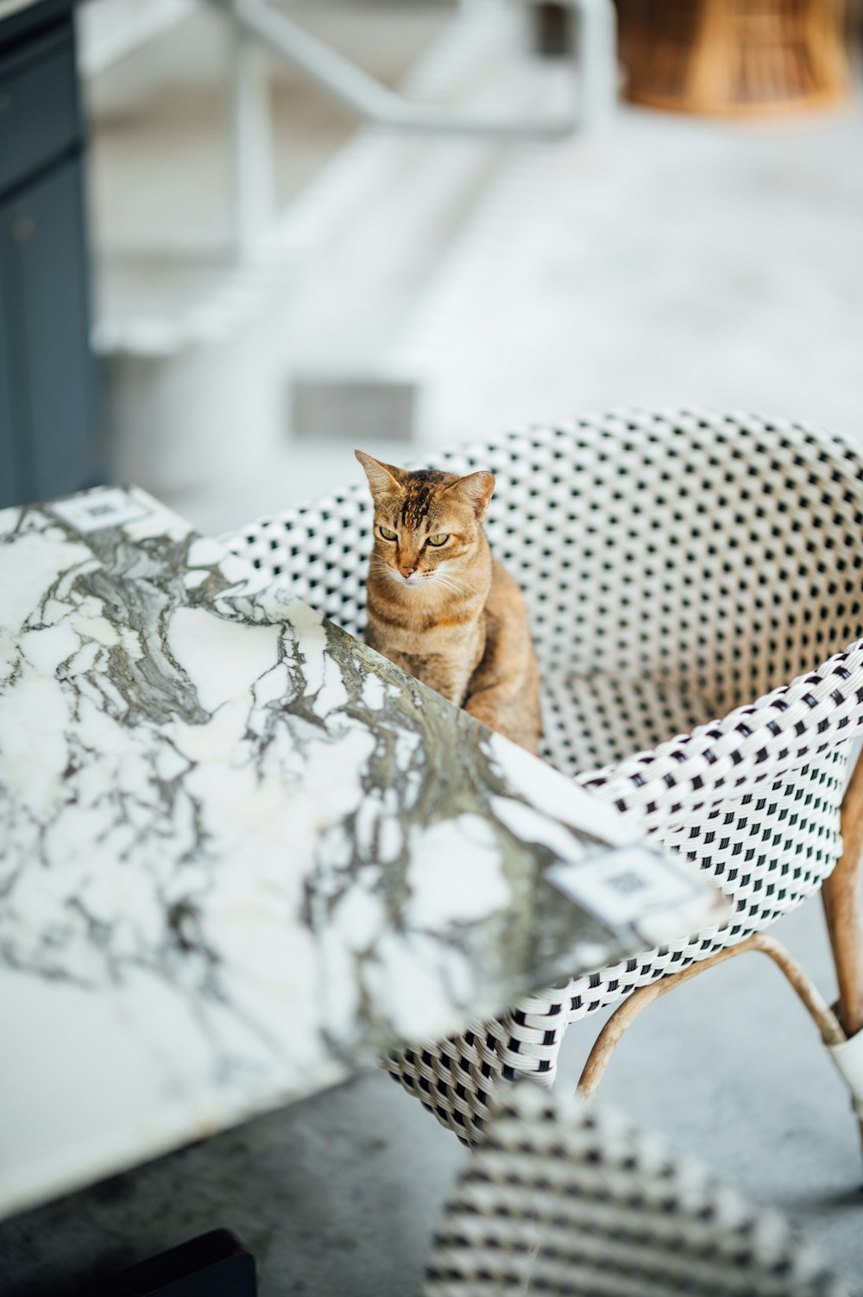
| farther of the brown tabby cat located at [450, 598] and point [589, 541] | Point [589, 541] |
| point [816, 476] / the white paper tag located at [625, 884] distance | 2.1 feet |
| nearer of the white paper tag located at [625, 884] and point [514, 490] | The white paper tag located at [625, 884] |
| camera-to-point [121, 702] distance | 5.0 feet |
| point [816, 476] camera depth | 6.1 feet |
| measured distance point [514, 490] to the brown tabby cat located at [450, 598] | 0.9 feet |
